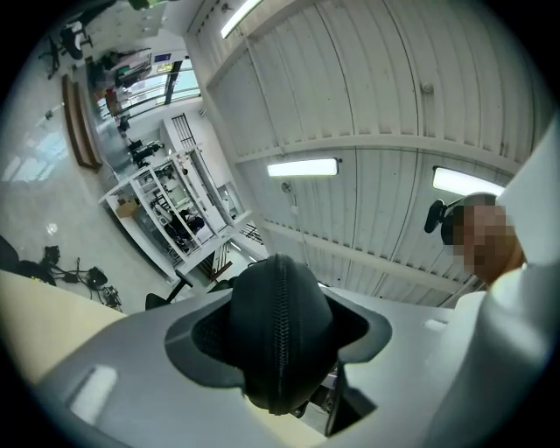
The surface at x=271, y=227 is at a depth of three hundred seventy-eight centimetres.
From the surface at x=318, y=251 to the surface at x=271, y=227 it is one hundred forty-five centimetres.
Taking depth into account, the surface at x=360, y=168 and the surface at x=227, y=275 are six hundred sixty-two centimetres apart.
